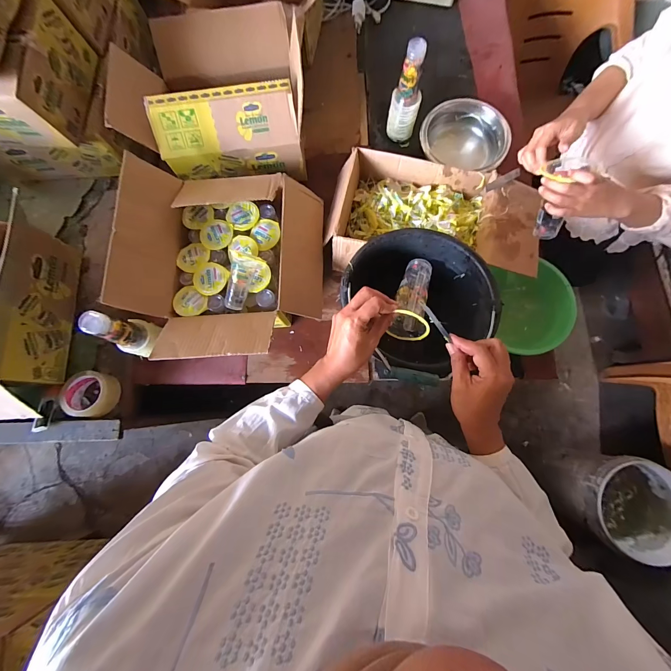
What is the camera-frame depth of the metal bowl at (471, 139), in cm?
82.0
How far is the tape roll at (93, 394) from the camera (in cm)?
68.5
